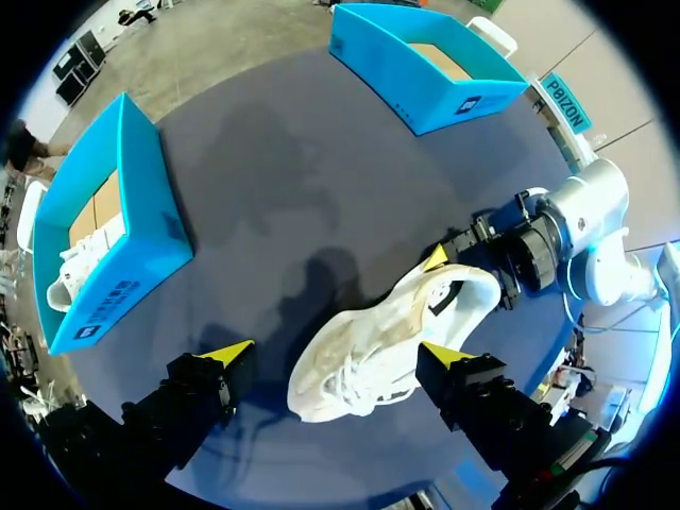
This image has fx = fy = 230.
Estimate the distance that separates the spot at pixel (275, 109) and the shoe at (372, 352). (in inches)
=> About 15 inches
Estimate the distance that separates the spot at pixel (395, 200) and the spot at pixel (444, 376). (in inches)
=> About 11 inches
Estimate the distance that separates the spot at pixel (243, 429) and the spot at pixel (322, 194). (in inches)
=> About 15 inches
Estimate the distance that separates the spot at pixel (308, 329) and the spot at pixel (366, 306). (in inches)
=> About 3 inches
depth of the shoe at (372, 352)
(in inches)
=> About 8 inches
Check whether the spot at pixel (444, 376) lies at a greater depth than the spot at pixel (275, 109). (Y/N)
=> N
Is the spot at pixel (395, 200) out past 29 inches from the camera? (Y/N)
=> N
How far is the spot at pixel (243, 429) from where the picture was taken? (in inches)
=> About 10 inches
